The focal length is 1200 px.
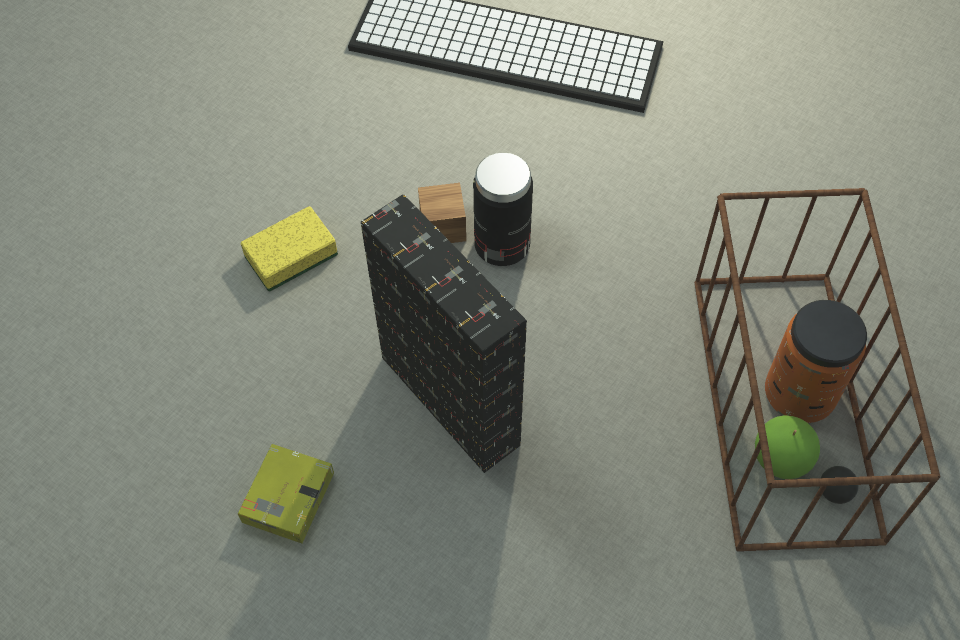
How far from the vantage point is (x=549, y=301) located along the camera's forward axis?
151.7cm

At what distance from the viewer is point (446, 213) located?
1.521 m

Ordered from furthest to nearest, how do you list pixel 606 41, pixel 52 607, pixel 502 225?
pixel 606 41, pixel 502 225, pixel 52 607

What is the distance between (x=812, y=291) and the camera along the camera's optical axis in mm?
1521

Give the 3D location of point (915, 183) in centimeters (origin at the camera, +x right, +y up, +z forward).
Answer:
(58.2, 18.2, 160.7)

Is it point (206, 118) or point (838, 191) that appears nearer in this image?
point (838, 191)

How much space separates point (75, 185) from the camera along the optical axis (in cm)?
161.6

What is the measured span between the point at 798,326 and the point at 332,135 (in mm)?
698

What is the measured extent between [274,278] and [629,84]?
1.862ft

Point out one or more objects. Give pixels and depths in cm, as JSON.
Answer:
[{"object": "ball", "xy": [839, 492], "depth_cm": 134.4}]

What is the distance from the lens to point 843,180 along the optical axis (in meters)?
1.610

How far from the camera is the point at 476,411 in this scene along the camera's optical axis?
1.279 meters

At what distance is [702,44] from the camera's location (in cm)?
173.8

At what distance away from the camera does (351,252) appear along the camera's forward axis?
1557 mm

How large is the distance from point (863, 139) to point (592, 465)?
0.623m

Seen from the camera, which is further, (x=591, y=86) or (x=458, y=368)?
(x=591, y=86)

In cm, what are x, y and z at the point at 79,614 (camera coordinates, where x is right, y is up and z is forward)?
(-43.8, -32.2, 131.6)

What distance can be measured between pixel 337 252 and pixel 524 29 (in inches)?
17.89
